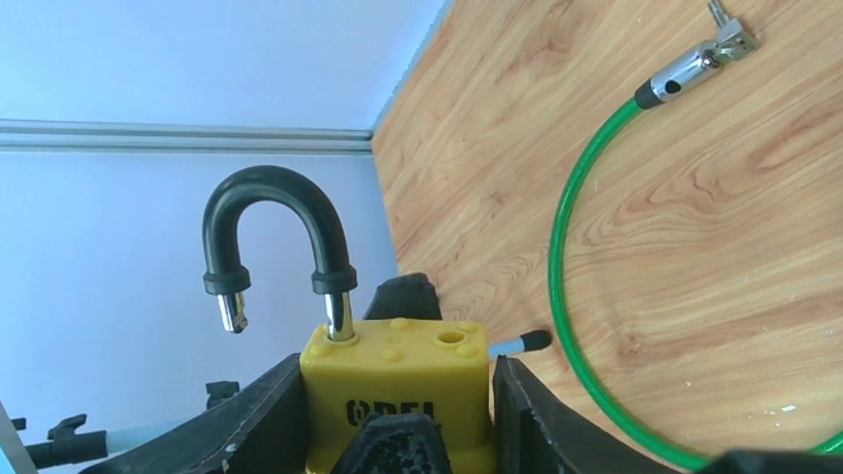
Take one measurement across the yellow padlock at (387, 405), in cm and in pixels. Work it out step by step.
Real size ≈ 4.1 cm
Edge pixels: (308, 411), (488, 399)
Apparent size = √((488 - 308)² + (411 - 399)²) = 180 px
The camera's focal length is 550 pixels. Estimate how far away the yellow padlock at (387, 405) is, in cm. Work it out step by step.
Distance from the camera = focal length · real size / apparent size = 550 · 4.1 / 180 = 12.5 cm
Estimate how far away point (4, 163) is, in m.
0.715
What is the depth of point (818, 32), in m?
0.296
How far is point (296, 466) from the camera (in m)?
0.128
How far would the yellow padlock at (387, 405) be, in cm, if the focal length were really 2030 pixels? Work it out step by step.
Distance from the camera = focal length · real size / apparent size = 2030 · 4.1 / 180 = 46.2 cm
